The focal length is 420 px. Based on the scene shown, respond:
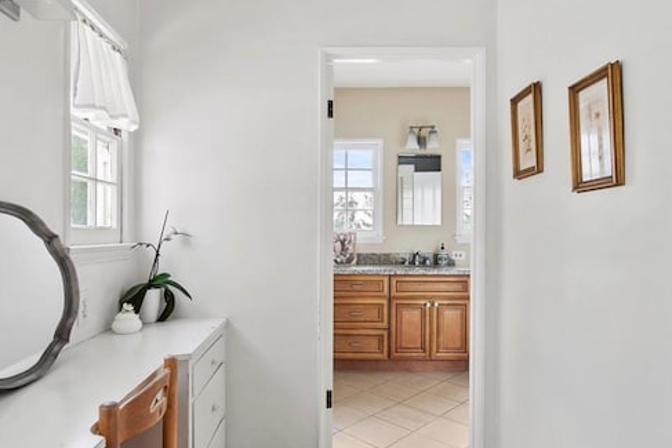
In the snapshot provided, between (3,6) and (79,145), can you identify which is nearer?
(3,6)

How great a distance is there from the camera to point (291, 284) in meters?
2.12

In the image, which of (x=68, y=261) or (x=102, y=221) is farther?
(x=102, y=221)

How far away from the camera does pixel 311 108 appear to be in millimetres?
2165

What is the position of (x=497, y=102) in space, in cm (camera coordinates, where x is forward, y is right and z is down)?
(221, 81, -60)

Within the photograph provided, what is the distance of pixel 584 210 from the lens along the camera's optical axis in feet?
4.81

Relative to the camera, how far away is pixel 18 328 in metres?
1.16

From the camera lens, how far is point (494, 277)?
2165 millimetres

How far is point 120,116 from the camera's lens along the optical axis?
5.87 feet

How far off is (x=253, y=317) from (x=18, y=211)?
1.16 meters

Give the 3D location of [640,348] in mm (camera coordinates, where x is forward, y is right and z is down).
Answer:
(1185, 832, 344)

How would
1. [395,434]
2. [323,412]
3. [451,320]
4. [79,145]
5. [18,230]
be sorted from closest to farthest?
[18,230], [79,145], [323,412], [395,434], [451,320]

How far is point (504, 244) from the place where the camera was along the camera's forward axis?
6.90 feet

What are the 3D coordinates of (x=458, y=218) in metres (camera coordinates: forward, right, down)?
(4.30, 1.22, -0.04)

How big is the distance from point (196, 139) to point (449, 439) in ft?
7.46

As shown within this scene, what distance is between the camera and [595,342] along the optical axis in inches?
54.3

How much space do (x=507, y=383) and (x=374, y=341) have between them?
1754 mm

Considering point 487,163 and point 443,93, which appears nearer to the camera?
point 487,163

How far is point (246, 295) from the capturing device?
211 cm

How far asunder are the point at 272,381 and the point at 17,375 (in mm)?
1201

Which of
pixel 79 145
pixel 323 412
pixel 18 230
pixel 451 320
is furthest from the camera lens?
pixel 451 320

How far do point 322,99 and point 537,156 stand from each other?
1.03 meters

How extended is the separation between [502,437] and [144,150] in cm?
229
